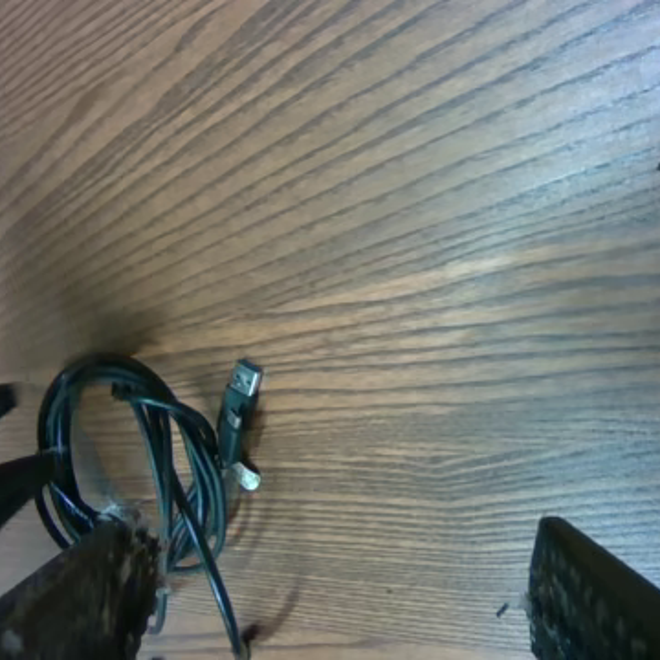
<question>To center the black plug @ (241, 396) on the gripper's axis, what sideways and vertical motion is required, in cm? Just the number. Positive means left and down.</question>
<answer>[5.3, 7.3]</answer>
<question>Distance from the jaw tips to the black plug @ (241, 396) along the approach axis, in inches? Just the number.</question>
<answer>6.5</answer>
